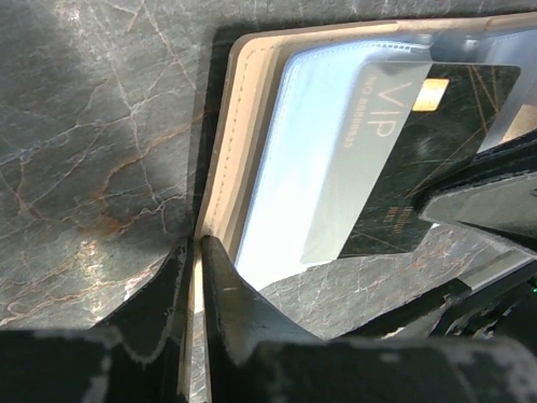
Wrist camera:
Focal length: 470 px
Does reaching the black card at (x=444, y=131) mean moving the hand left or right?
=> right
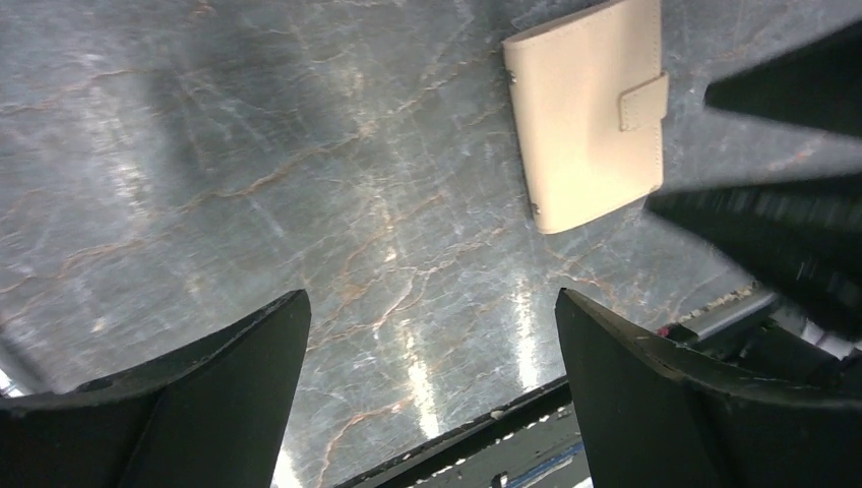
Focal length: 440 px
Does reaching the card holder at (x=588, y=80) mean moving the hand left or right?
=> right
